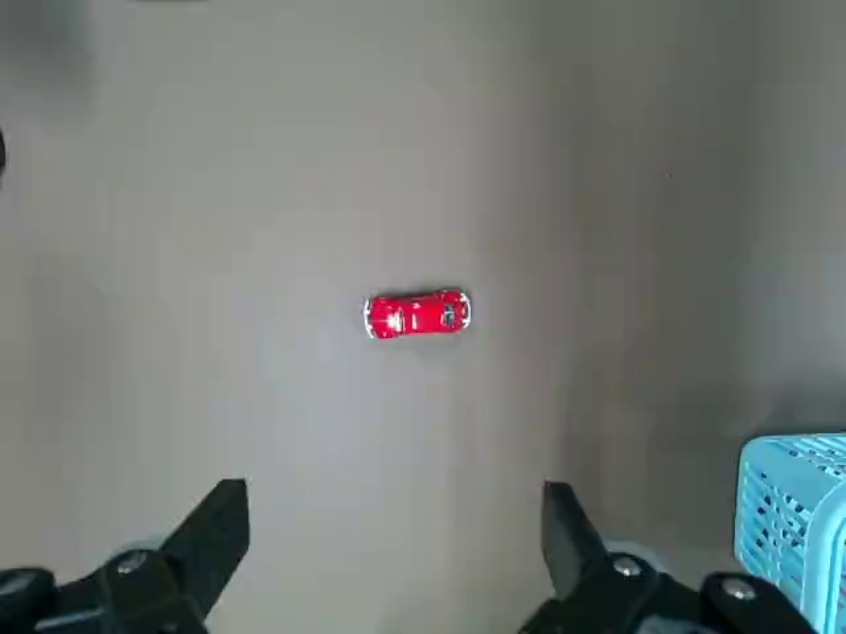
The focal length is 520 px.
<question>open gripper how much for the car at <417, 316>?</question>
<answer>~4.8 centimetres</answer>
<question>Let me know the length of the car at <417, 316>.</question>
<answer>~11.7 centimetres</answer>
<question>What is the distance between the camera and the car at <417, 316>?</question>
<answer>~55.4 centimetres</answer>
